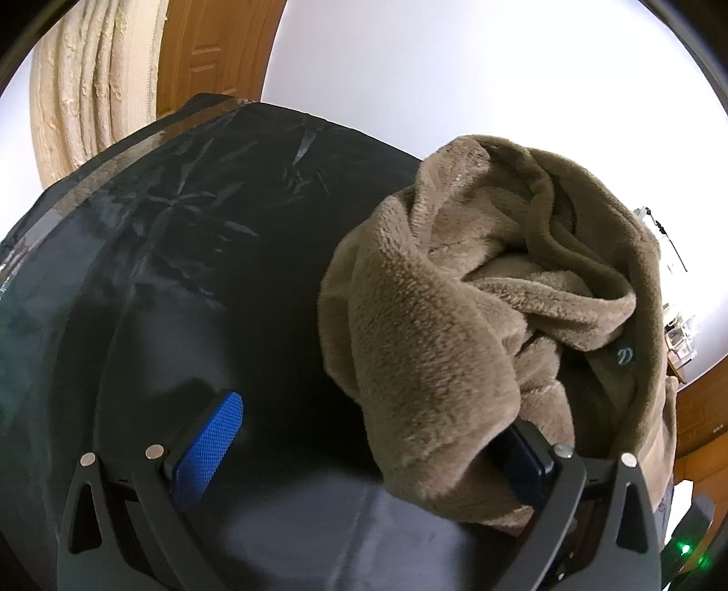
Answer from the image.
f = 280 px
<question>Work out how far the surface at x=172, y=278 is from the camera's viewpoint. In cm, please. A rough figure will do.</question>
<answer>15</answer>
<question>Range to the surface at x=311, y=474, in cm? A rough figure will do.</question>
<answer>12</answer>
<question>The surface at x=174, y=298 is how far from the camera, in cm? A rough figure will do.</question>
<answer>15</answer>
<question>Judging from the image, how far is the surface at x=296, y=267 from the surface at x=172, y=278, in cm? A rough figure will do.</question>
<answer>9</answer>
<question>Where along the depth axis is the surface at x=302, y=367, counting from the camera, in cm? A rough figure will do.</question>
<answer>15</answer>
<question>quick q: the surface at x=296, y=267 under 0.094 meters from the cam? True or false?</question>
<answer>False.</answer>
